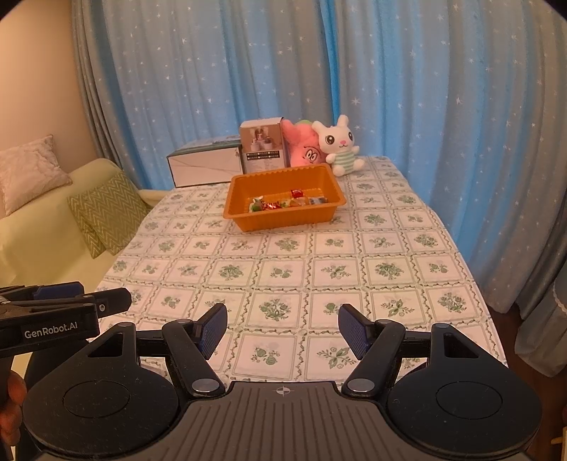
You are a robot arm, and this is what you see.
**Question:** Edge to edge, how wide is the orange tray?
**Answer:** 27.5 centimetres.

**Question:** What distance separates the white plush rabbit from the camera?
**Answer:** 75.5 centimetres.

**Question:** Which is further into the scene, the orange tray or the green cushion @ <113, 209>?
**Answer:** The green cushion.

